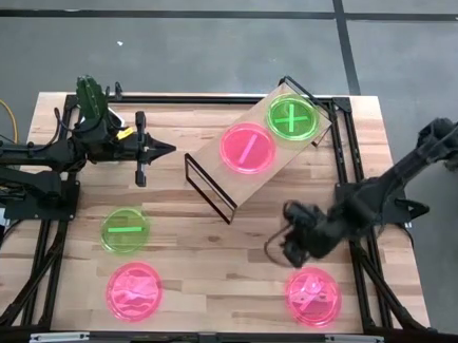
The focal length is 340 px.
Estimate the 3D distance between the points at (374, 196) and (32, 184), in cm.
80.7
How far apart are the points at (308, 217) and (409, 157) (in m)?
0.245
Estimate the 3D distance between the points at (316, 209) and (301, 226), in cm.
10.6
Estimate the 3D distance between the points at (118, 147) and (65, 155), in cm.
12.1
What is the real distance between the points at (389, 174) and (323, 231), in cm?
17.9
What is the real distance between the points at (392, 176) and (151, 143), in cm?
52.9
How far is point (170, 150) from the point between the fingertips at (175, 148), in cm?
1.6
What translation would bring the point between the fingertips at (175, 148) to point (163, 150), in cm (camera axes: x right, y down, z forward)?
-3.0, 0.5, -1.3
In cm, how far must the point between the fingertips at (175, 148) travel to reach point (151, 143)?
6.2
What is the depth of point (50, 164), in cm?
78.3
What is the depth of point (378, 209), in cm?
66.6
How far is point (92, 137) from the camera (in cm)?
72.7
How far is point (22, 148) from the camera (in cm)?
74.1
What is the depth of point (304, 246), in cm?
78.2
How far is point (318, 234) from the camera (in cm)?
67.2
